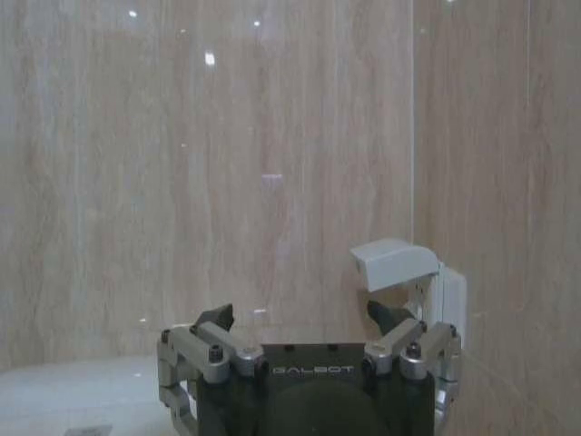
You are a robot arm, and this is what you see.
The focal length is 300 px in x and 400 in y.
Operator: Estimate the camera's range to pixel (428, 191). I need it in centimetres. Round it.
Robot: 52 centimetres
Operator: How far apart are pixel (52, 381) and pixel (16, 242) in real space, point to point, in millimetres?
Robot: 219 millimetres
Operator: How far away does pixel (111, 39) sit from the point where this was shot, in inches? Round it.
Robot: 20 inches
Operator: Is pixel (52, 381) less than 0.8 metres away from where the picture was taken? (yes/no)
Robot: yes
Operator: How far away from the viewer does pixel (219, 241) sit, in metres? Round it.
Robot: 0.52 metres
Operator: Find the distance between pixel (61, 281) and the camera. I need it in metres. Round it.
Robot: 0.49 metres
